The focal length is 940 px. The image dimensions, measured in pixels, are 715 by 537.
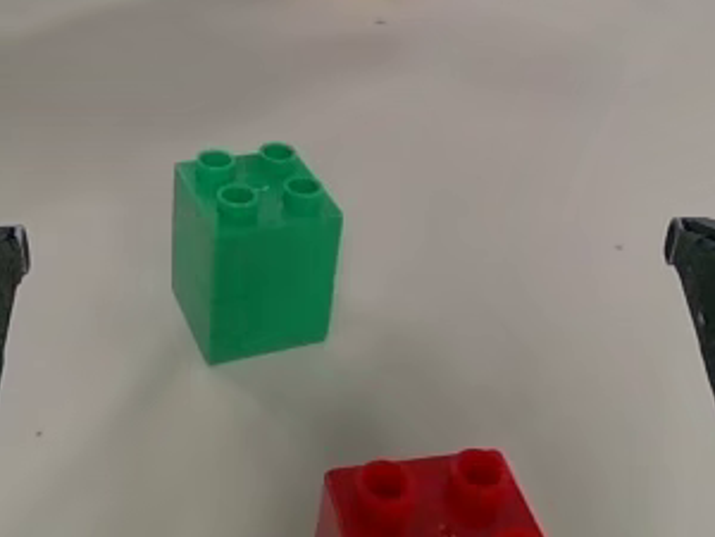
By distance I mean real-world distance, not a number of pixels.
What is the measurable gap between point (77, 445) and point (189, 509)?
3.0 centimetres

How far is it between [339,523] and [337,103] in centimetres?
21.4

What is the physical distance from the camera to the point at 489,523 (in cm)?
15.2

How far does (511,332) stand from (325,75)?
14.9 centimetres

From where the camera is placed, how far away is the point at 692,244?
0.344 ft

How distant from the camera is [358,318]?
24.6cm

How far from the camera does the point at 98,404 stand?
0.692 feet

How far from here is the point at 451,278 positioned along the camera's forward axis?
10.38 inches

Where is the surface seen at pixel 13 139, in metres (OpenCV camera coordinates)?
(-0.111, -0.041, 0.294)

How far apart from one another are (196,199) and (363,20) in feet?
0.691

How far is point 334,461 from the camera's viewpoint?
0.207 meters

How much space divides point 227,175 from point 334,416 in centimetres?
6.1

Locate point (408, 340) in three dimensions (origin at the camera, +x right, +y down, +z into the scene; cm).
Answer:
(1.2, 1.7, 24.1)

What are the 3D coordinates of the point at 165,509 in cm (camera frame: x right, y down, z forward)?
(-3.8, 4.7, 19.0)

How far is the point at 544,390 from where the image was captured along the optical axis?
0.758 ft

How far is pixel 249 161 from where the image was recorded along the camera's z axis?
229 millimetres

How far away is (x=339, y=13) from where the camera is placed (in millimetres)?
405
